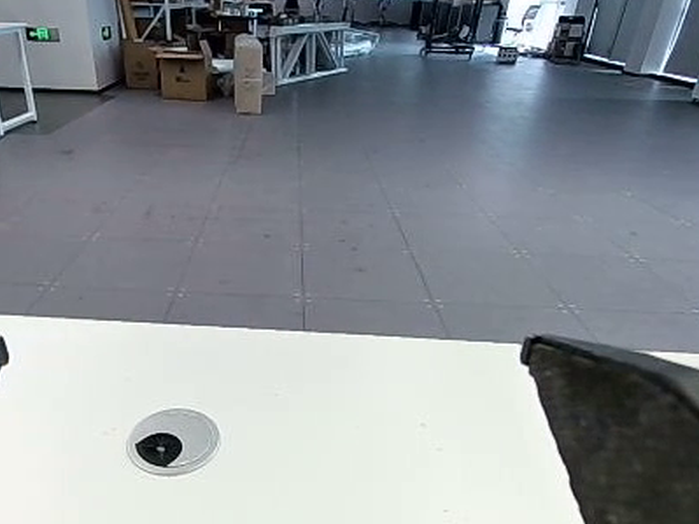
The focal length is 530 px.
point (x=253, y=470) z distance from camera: 30.5 cm
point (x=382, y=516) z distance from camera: 29.0 cm
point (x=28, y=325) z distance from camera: 40.8 cm
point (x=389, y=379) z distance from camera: 39.5 cm
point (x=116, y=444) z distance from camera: 30.9 cm
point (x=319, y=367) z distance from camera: 39.8 cm
